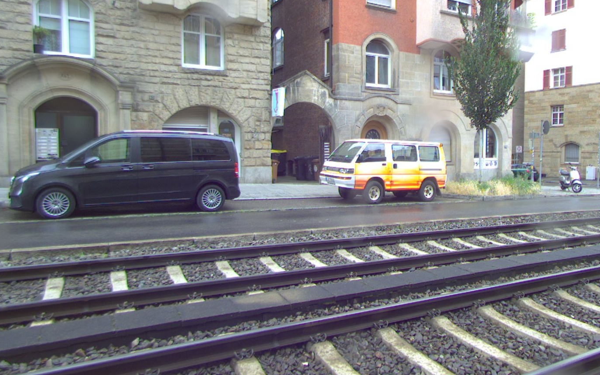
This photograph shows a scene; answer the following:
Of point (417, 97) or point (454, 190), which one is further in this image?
point (417, 97)

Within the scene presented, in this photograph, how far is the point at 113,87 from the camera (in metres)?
14.2

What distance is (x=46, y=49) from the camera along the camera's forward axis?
13.7 metres

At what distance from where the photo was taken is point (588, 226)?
960 cm

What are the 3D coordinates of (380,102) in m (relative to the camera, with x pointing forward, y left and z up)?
(18.46, -3.52, 3.58)

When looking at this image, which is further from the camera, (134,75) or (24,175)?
(134,75)

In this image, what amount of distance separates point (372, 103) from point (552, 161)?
2666cm

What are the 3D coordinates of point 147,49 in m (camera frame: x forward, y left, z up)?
(14.57, 4.98, 4.37)

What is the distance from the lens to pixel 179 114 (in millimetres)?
15591

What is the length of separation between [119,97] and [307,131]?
8585mm

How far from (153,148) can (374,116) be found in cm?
1095

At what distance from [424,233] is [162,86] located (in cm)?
1047

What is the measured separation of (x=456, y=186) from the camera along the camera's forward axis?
1550 cm

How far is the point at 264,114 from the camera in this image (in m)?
16.3

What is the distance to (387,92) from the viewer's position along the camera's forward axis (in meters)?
18.6

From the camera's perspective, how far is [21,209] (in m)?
10.3

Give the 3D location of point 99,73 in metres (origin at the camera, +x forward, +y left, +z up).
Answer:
(13.99, 6.18, 3.44)

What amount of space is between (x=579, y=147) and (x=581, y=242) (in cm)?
3322

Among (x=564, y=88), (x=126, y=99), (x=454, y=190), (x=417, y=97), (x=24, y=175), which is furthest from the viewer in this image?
(x=564, y=88)

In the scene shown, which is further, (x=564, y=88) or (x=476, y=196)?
(x=564, y=88)

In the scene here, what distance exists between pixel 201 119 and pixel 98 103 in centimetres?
325

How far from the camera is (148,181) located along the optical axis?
10.4 metres

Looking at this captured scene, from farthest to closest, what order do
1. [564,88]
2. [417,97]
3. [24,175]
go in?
1. [564,88]
2. [417,97]
3. [24,175]
